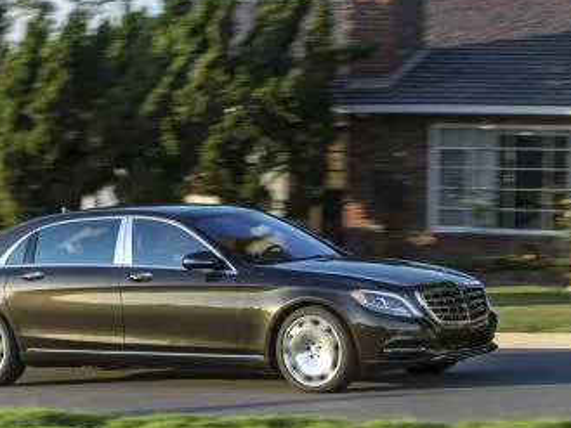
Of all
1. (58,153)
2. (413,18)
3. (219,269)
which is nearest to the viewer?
(219,269)

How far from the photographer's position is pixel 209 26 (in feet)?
77.7

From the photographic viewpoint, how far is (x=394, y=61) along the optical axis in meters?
25.9

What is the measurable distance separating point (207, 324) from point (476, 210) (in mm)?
12517

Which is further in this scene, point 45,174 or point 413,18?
point 413,18

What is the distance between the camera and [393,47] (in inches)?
1022

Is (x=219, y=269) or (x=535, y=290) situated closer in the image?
(x=219, y=269)

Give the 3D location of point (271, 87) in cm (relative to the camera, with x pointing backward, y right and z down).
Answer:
(-2337, -20, -184)

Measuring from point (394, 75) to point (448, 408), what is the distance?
47.4 feet

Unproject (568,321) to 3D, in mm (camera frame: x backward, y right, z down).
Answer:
(-18399, 3202, 1218)

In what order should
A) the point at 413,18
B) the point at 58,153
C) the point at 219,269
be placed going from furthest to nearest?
the point at 413,18 → the point at 58,153 → the point at 219,269

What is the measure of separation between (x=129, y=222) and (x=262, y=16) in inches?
436

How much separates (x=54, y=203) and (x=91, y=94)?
163 cm

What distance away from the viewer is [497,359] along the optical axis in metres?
15.4

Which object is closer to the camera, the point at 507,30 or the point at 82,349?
the point at 82,349

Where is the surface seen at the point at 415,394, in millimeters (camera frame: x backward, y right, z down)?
(-12712, 1021, 1419)

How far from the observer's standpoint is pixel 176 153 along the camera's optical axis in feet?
74.1

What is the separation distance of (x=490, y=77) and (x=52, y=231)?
42.7 feet

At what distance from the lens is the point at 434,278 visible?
13.1 m

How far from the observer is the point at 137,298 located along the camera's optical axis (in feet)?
44.2

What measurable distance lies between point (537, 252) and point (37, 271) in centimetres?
1241

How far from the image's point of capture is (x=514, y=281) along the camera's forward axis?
78.8 ft

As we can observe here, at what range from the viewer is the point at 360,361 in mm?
12687
